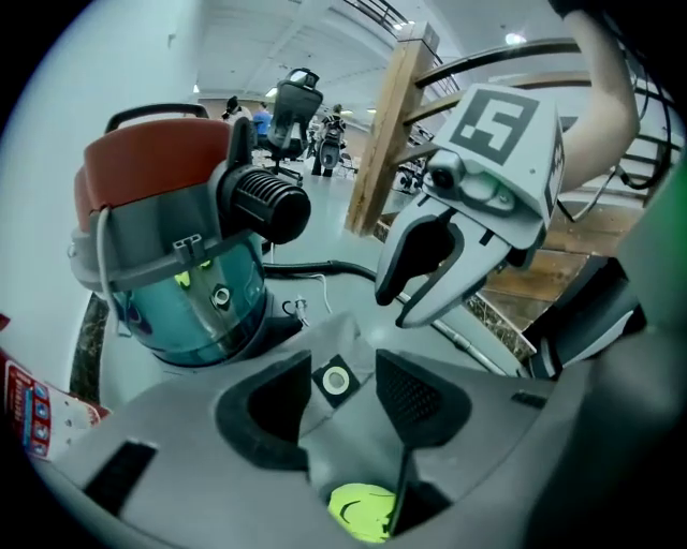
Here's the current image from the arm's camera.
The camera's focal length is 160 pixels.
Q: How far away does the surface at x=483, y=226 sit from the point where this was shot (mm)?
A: 92 millimetres
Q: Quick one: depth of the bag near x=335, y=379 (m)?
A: 0.335 metres
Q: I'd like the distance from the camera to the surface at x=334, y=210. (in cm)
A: 127.1 centimetres
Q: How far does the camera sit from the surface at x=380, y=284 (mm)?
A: 153 millimetres
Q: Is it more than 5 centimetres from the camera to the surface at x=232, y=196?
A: yep
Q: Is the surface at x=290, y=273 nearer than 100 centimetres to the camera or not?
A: yep
